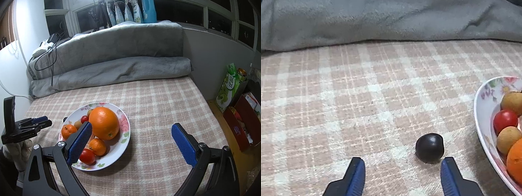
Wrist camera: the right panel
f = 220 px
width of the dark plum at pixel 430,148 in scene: 2 cm
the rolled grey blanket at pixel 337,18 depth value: 23 cm
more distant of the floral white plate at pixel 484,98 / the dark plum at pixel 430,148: The floral white plate
